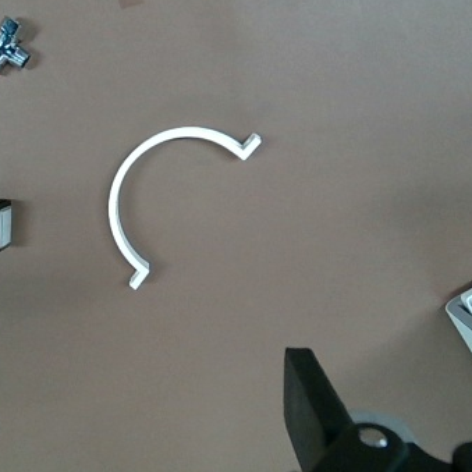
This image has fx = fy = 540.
Q: Give the lateral move that would center the gripper on the thin curved white plastic strip.
A: 89 mm to the left B: 89 mm to the right
A: B
Q: How far does the hand have to reach forward to get level with the thin curved white plastic strip?
A: 372 mm B: 577 mm
A: A
Q: How much up-down offset separates the thin curved white plastic strip from the TCP's approach line in the tool frame?
A: 36 mm down B: 36 mm up
A: B
